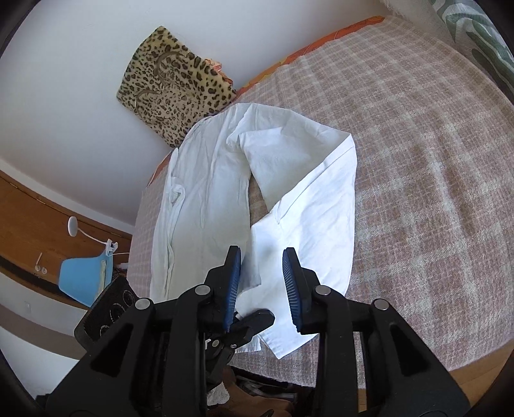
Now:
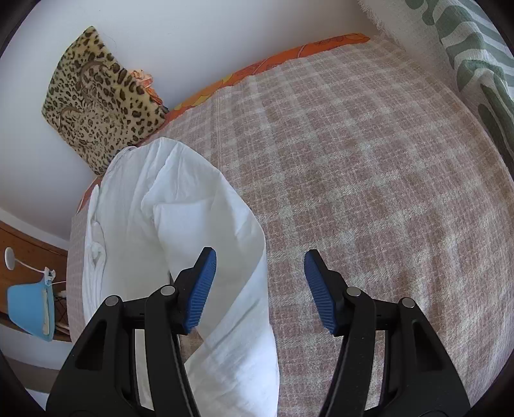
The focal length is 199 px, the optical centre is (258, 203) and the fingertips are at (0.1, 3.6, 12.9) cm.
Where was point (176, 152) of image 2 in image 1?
[252, 108]
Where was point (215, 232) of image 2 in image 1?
[292, 140]
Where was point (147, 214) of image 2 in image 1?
[232, 144]
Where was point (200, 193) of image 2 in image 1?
[275, 126]
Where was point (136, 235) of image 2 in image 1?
[221, 163]
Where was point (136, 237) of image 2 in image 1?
[221, 165]
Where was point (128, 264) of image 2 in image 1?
[211, 188]
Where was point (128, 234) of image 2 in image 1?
[213, 167]
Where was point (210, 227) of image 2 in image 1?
[285, 138]
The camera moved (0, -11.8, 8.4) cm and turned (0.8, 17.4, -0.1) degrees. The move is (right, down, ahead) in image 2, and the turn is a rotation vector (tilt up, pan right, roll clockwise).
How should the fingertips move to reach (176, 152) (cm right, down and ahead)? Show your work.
Match in image 1: (252, 108)
Lens distortion: too large to triangulate
Depth ≈ 28.8 cm
Right of the camera ≈ -12.9 cm
Down from the camera ≈ -8.1 cm
Offset = (right, down, depth) − fingertips = (-12.9, -8.1, 28.8) − (0.1, 3.6, 12.9) = (-13.0, -11.7, 15.9) cm
If I closed now, would that point be between the fingertips? no
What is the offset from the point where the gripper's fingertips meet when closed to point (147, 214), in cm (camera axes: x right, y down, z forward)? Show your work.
Match in image 1: (232, 144)
Lens distortion: significant, but it mostly cancels in the depth
With the camera's turn undone = (232, 144) rotated by (-0.8, -17.4, 0.1) degrees = (166, 142)
Parallax in y = 142 − 214 = -72 px
Pixels from centre = 142 − 203 = -61 px
Depth = (focal length × move down − pixels from centre × move ahead) ÷ parallax = (199 × (-11.8) − (-61) × 8.4) ÷ (-72) = (-2348.2 − (-512.4)) ÷ (-72) = -1835.8 ÷ (-72) = 25.5 cm
Right of the camera ≈ -16.0 cm
Down from the camera ≈ 1.6 cm
Offset = (right, down, depth) − fingertips = (-16.0, 1.6, 25.5) − (0.1, 3.6, 12.9) = (-16.1, -2.0, 12.6) cm
If I closed now, would that point be between the fingertips? no
